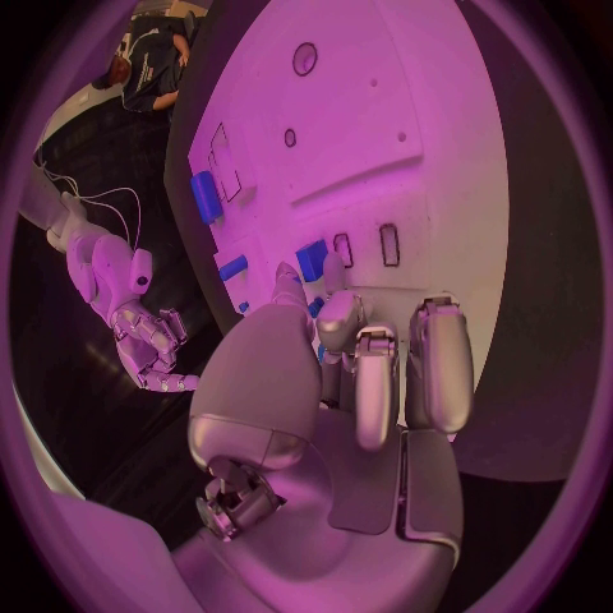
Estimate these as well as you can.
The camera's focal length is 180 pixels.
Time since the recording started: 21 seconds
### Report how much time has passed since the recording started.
21 seconds have passed since the recording started.

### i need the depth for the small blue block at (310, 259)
About 129mm

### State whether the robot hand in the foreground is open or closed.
Partly open

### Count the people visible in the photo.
One person

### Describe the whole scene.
A fisheye view under purple-pink light shows a large robotic hand reaching over a pale table with blue pieces and dark-outlined shapes on it. Another robot arm and hand are on the left, with thin white cables nearby. A person in a dark shirt is in the upper left.

